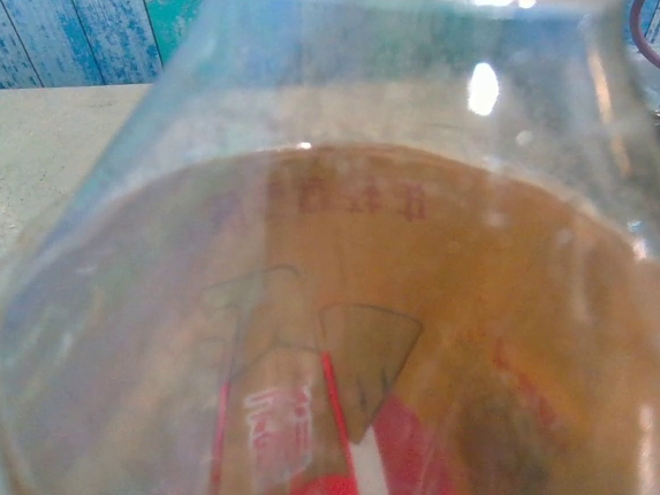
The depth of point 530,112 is 0.37 metres.
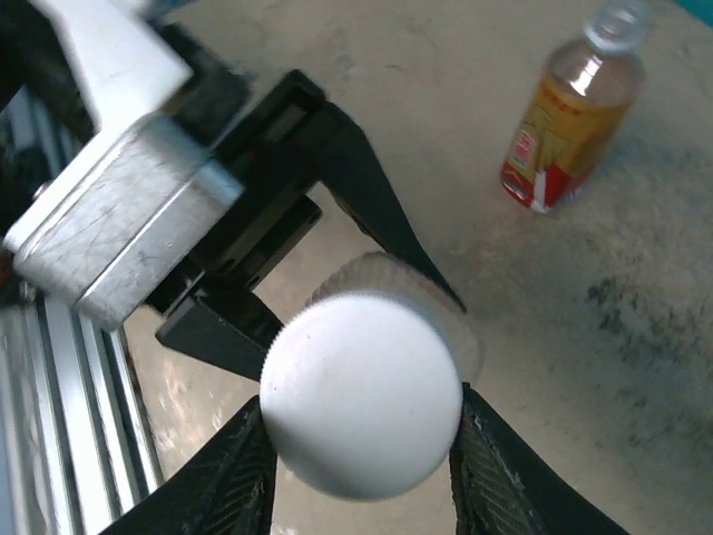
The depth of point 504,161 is 0.44 metres.
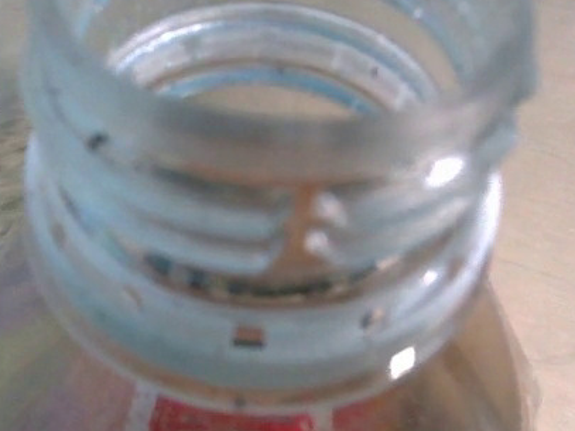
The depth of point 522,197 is 0.25 metres.
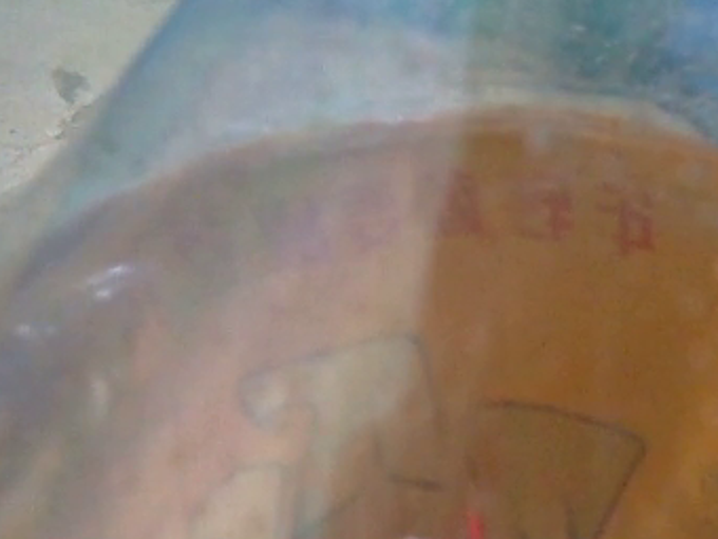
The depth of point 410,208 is 0.26 metres.
